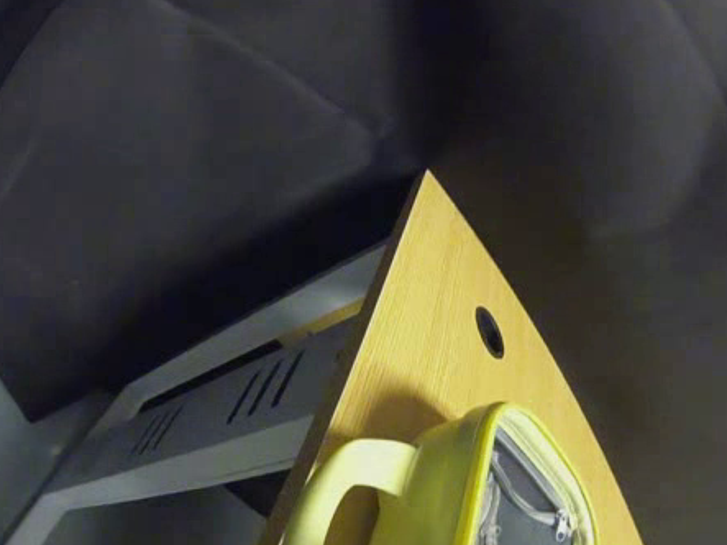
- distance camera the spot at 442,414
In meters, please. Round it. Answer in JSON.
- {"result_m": 0.36}
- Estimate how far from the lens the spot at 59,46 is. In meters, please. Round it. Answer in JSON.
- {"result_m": 0.40}
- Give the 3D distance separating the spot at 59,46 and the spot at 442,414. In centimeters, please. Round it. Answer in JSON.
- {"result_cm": 50}
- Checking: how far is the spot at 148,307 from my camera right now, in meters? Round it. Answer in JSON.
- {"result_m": 0.70}
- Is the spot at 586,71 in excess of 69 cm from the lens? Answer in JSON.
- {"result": false}
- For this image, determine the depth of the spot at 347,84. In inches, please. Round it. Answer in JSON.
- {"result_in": 21}
